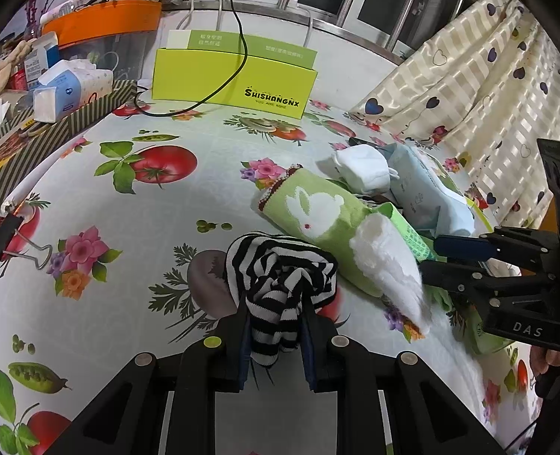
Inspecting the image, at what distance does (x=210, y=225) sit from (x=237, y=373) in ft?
0.373

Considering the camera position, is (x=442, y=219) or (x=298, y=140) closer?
(x=442, y=219)

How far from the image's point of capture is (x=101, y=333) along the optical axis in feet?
0.281

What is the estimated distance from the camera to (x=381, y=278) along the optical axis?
4.94 inches

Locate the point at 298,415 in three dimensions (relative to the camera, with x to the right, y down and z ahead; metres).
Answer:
(0.011, 0.097, 0.089)

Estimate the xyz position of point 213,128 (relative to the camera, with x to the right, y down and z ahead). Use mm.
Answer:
(-84, -128, 265)

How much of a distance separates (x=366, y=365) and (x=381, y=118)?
61.8 centimetres

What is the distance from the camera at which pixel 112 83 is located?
0.278 metres

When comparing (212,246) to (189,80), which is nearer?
(212,246)

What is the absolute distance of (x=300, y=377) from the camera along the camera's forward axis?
0.343 feet

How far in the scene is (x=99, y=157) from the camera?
17.5cm

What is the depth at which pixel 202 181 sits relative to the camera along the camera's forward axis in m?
0.189

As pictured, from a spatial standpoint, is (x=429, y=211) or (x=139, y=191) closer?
(x=139, y=191)

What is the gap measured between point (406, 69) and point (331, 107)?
0.784 ft

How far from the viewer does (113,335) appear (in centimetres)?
8.8

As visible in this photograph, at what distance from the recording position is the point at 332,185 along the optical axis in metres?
0.174

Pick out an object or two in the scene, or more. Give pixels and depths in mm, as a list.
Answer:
- bunched black-and-white striped sock [278,280]: 111 mm
- tabletop [89,198]: 140 mm

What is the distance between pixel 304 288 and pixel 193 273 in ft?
0.224
